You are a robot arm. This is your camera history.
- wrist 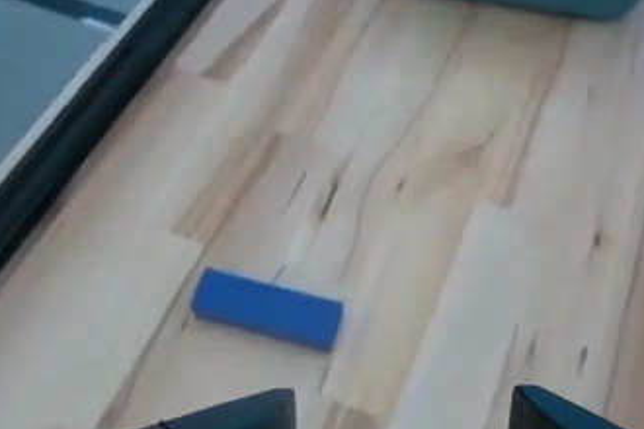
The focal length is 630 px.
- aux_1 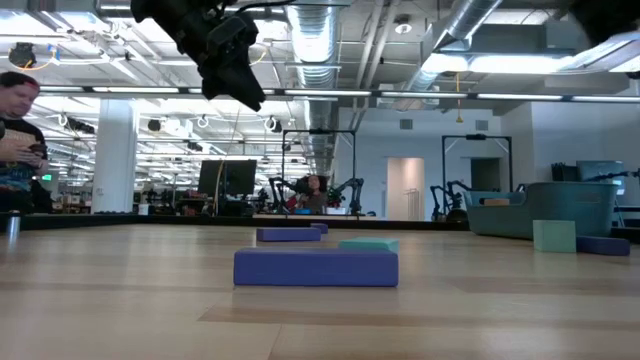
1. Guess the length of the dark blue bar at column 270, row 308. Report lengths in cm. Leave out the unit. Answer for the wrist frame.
7.7
